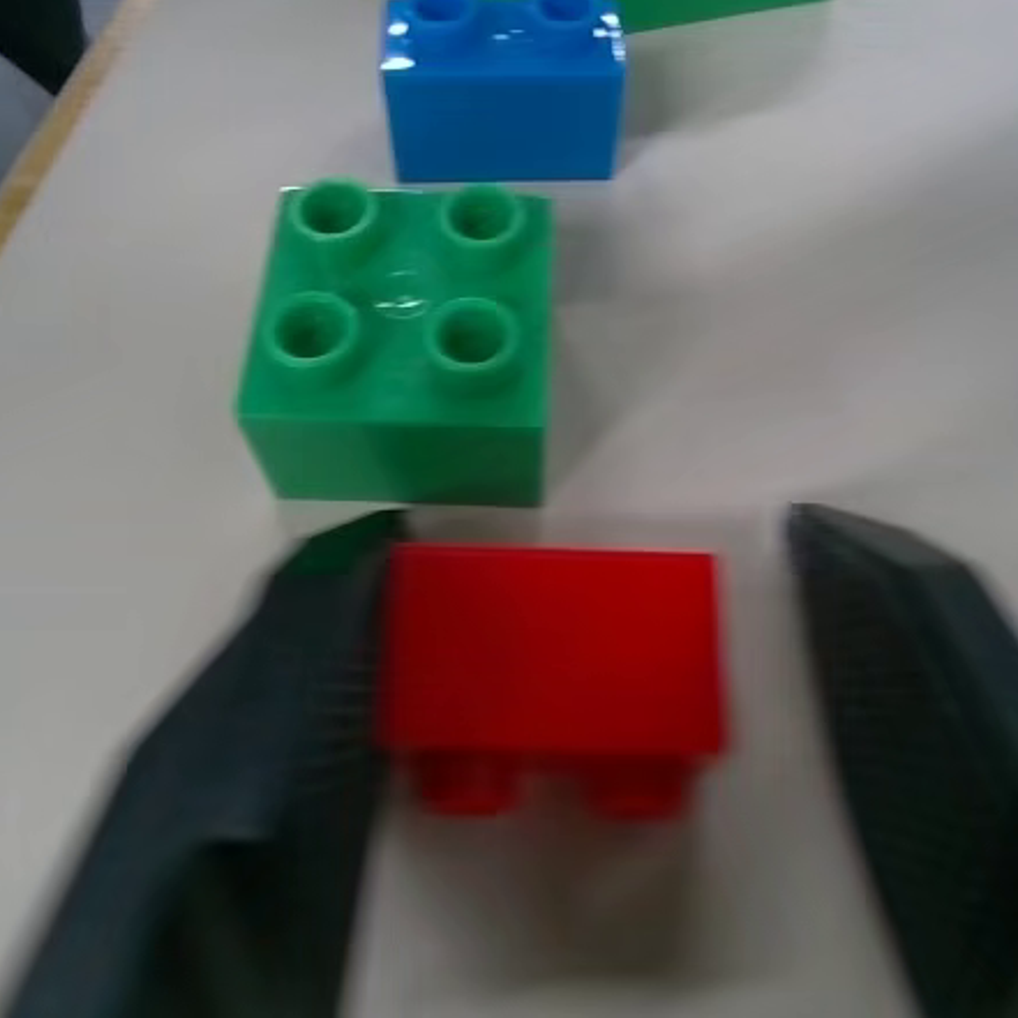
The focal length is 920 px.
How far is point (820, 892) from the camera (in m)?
0.09
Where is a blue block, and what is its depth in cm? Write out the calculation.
Pixel: (506, 88)
Edges: (384, 83), (624, 83)
Apparent span = 624 - 384 = 240 px
True span ≈ 3.1 cm
Distance = focal length × true span / apparent span = 920 × 3.1 / 240 = 11.9 cm
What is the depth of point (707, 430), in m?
0.11
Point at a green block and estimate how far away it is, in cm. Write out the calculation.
Pixel: (398, 358)
Edges: (389, 499), (399, 192)
Apparent span = √((399 - 389)² + (499 - 192)²) = 307 px
True span ≈ 3.4 cm
Distance = focal length × true span / apparent span = 920 × 3.4 / 307 = 10.2 cm
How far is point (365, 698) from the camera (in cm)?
8.1
